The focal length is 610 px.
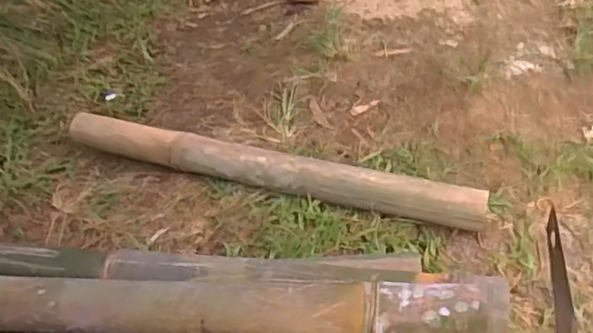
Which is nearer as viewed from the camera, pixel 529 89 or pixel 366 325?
pixel 366 325

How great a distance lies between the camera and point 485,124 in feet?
3.409

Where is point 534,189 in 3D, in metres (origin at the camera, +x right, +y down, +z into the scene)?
(0.364, 0.035, 0.942)

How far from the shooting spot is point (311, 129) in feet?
3.396

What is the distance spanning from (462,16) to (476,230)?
0.623m

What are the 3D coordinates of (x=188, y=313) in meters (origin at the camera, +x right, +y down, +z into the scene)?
(-0.111, 0.152, 0.633)

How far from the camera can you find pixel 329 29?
3.955 ft

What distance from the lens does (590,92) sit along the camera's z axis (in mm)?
1126

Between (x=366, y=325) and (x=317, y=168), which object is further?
(x=317, y=168)

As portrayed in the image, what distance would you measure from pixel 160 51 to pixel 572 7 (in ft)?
2.902

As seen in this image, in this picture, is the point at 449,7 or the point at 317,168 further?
the point at 449,7

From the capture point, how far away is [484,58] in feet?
3.575

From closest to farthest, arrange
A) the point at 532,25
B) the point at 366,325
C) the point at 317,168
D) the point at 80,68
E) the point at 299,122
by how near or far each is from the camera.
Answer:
the point at 366,325 → the point at 317,168 → the point at 299,122 → the point at 80,68 → the point at 532,25

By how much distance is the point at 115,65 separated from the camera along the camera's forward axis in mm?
1208

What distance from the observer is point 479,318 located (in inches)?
23.45

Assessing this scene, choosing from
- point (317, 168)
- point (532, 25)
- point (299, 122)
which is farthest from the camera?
point (532, 25)

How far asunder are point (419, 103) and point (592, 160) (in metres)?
0.293

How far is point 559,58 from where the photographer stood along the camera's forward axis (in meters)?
1.196

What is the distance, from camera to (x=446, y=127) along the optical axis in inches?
40.96

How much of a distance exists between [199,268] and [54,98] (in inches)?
23.37

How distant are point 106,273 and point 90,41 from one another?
0.662 m

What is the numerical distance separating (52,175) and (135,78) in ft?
0.890

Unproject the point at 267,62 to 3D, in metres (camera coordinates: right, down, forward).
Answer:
(-0.055, -0.198, 1.171)
